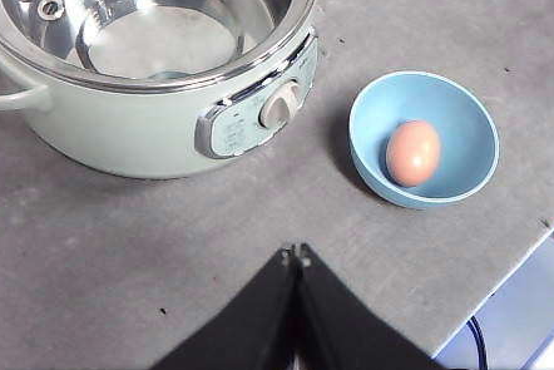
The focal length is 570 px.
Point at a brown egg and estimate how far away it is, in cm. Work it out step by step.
Pixel: (415, 147)
Endpoints: (413, 121), (413, 185)
Size in pixels = 185 - 121 = 64 px
Real size ≈ 5.4 cm
Distance = focal length · real size / size in pixels = 570 · 5.4 / 64 = 48.1 cm
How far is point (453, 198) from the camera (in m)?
0.415
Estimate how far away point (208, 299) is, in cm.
41.8
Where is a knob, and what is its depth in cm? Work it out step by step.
Pixel: (281, 105)
Endpoints: (262, 125), (299, 88)
Size in pixels = √((299 - 262)² + (125 - 88)²) = 52 px
Real size ≈ 3.9 cm
Distance = focal length · real size / size in pixels = 570 · 3.9 / 52 = 42.8 cm
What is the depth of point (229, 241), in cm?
44.0
